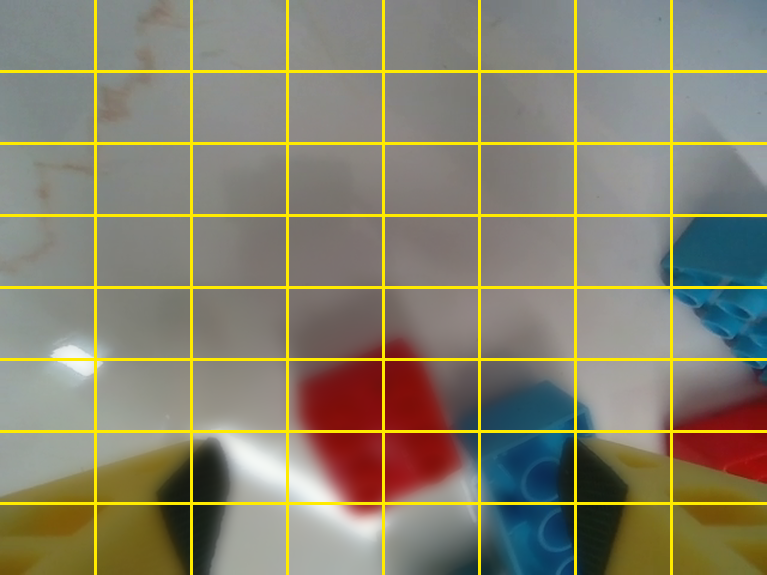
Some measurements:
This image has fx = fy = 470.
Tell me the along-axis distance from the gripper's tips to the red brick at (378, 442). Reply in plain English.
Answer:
15 millimeters from the fingertips.
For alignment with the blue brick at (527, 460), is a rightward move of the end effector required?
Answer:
Yes
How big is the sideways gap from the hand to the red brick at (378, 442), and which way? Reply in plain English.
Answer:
About 3 millimeters to the left.
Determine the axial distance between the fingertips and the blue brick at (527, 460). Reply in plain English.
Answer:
18 millimeters forward.
